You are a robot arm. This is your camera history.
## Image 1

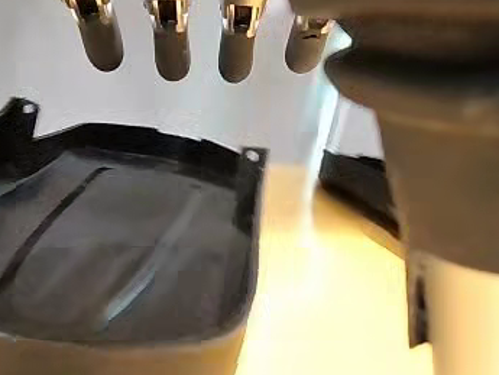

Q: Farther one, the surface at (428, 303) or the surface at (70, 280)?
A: surface at (70, 280)
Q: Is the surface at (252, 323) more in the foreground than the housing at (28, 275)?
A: no
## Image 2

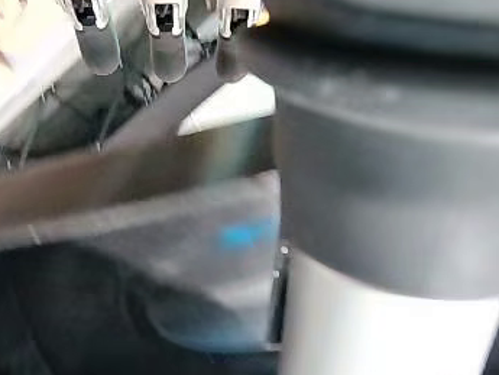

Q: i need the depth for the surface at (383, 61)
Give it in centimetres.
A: 5.2
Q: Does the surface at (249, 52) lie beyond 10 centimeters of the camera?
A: no
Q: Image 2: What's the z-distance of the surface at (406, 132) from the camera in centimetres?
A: 5.4
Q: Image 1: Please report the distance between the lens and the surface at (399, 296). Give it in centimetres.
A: 28.1
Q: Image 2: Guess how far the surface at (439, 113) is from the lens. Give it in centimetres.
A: 5.1
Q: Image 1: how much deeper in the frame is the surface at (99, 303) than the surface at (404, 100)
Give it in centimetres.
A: 12.2
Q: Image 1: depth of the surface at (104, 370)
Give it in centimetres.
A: 9.4
